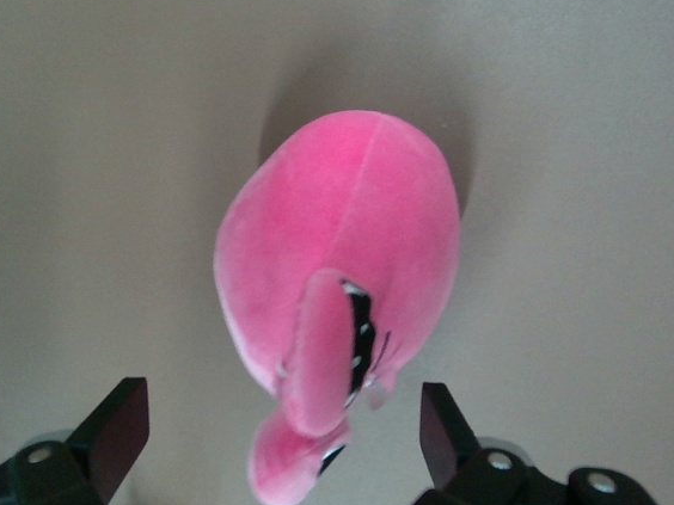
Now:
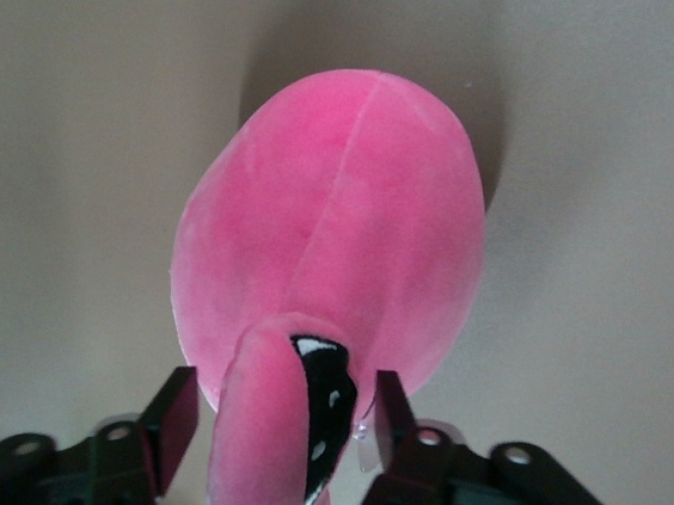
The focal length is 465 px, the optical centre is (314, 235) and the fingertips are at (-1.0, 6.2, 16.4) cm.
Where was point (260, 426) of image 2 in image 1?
[326, 329]
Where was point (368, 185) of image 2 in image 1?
[379, 190]
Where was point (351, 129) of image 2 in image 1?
[365, 151]
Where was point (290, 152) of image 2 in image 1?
[321, 167]
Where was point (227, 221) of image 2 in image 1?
[274, 215]
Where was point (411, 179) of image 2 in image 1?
[409, 187]
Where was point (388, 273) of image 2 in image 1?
[394, 253]
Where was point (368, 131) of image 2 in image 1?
[377, 154]
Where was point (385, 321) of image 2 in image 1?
[392, 288]
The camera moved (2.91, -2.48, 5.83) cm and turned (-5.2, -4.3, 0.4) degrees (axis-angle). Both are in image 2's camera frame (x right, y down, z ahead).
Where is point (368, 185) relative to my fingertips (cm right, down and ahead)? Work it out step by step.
Match in image 1: (379, 190)
Lens distortion: small
With the camera's turn undone = (379, 190) rotated by (5.2, 4.3, -0.4) degrees = (416, 145)
Shift in x = 416 − 368 = 48 px
Pixels from centre = 416 − 314 = 102 px
Depth = (focal length × move right − pixels from centre × move ahead) / shift = (465 × 2.91 − 102 × 5.83) / 48 = (1353.15 − 594.66) / 48 = 758.49 / 48 = 15.8 cm
Right of the camera = (x − centre x) × depth / focal length = (368 − 314) × 15.8 / 465 = 1.8 cm
Down from the camera = (y − centre y) × depth / focal length = (185 − 235) × 15.8 / 465 = -1.7 cm
From the fingertips = (right, down, depth) − fingertips = (1.8, -1.7, 15.8) − (-1.0, 6.2, 16.4) = (2.8, -7.9, -0.6) cm
Between the fingers? no
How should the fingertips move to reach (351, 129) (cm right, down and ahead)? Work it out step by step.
Match in image 1: (365, 151)
Lens distortion: small
With the camera's turn undone = (365, 151) rotated by (5.2, 4.3, -0.4) degrees = (401, 105)
Shift in x = 401 − 351 = 50 px
Pixels from centre = 401 − 314 = 87 px
Depth = (focal length × move right − pixels from centre × move ahead) / shift = (465 × 2.91 − 87 × 5.83) / 50 = (1353.15 − 507.21) / 50 = 845.94 / 50 = 16.9 cm
Right of the camera = (x − centre x) × depth / focal length = (351 − 314) × 16.9 / 465 = 1.3 cm
Down from the camera = (y − centre y) × depth / focal length = (129 − 235) × 16.9 / 465 = -3.9 cm
From the fingertips = (right, down, depth) − fingertips = (1.3, -3.9, 16.9) − (-1.0, 6.2, 16.4) = (2.3, -10.1, 0.5) cm
Between the fingers? no
